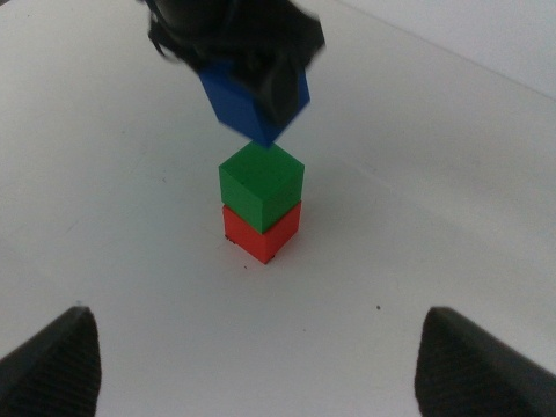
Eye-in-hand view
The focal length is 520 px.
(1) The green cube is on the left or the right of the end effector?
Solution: right
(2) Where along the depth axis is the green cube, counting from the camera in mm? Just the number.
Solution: 400
